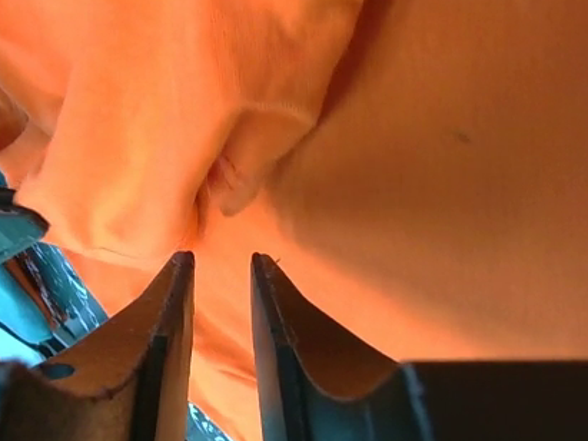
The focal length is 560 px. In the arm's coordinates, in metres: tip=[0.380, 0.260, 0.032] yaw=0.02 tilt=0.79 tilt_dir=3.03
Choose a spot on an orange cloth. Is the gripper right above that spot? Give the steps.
Orange cloth: at (375, 63)
Going straight down, the gripper lands at: (266, 227)
Gap right in the image ≈ 0.023 m
Gap up in the image ≈ 0.064 m
Image right, in the arm's axes = (cos(yaw), sin(yaw)) = (cos(0.02), sin(0.02)) = (1.000, 0.020)
Image up, in the arm's axes = (-sin(yaw), cos(yaw)) = (-0.020, 1.000)
Move = gap right * image right + gap up * image up = 0.023 * (1.000, 0.020) + 0.064 * (-0.020, 1.000) = (0.022, 0.064) m
Target = tip + move = (0.380, 0.260) + (0.022, 0.064) = (0.402, 0.324) m
Distance to move = sqrt(0.022^2 + 0.064^2) = 0.068 m
Lined up (within 0.02 m)? 0.068 >= 0.02, so no
